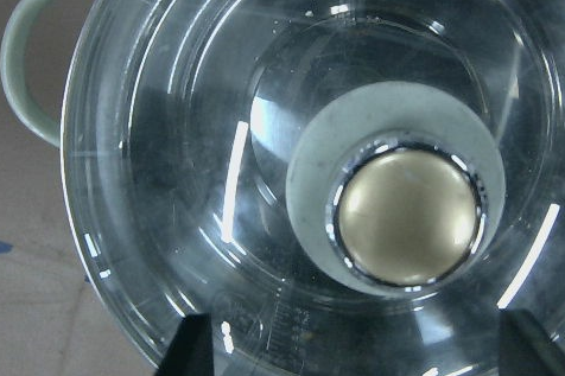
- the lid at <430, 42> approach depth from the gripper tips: 0.137 m
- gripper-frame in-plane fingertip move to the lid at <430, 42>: right by 0.049 m, then up by 0.090 m
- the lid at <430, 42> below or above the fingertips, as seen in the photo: above
